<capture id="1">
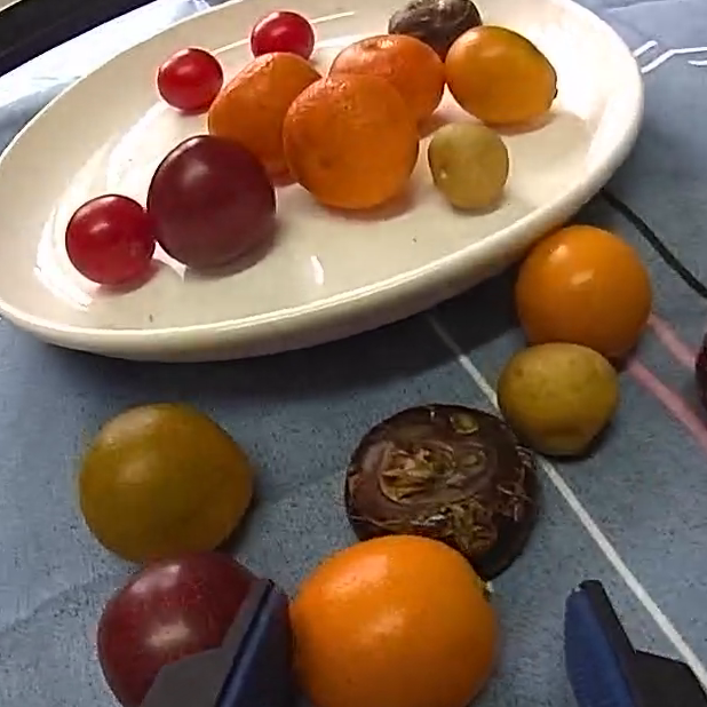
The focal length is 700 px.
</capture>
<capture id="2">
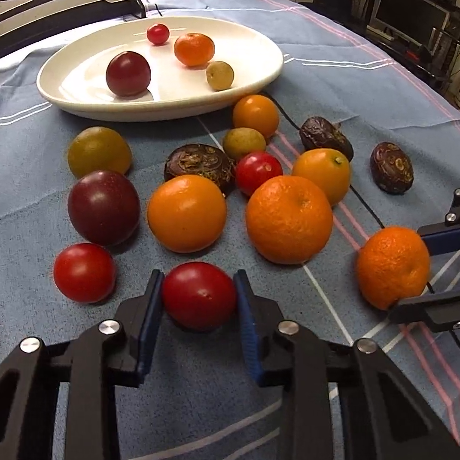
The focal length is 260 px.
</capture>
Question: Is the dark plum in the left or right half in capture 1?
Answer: left

